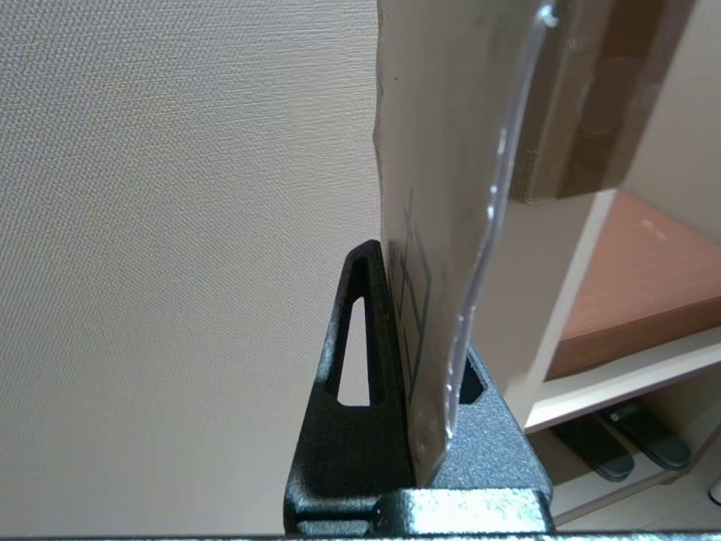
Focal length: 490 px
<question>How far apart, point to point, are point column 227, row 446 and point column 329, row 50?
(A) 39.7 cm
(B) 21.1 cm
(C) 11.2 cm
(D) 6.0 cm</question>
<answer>B</answer>
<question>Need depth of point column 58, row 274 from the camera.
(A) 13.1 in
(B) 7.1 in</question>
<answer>B</answer>
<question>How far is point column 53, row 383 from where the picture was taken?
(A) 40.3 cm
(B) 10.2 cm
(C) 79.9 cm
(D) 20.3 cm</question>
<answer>D</answer>
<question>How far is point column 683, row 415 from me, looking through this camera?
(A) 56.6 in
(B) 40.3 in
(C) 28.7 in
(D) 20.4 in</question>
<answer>B</answer>
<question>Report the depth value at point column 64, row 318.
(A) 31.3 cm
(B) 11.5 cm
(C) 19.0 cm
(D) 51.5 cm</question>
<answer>C</answer>
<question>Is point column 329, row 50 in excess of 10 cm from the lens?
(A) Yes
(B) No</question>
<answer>A</answer>
